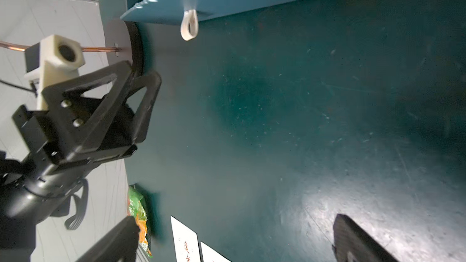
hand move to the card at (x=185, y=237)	left: 7.6 cm, down: 25.0 cm, forward: 16.6 cm
